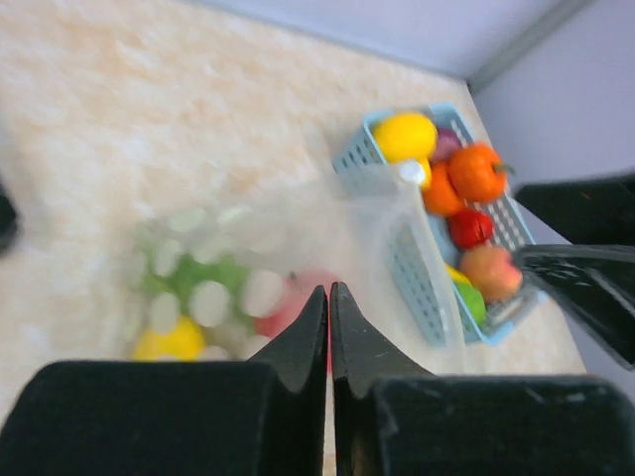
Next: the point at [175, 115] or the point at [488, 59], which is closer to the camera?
the point at [175, 115]
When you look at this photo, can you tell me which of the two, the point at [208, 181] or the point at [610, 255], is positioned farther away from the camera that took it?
the point at [208, 181]
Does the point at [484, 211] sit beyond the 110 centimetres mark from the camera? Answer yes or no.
no
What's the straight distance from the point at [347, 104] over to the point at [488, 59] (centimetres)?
about 40.8 centimetres
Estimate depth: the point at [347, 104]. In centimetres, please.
about 62.4 centimetres
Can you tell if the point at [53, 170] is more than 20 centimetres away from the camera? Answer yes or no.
yes
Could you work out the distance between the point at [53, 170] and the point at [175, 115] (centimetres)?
about 13.6 centimetres
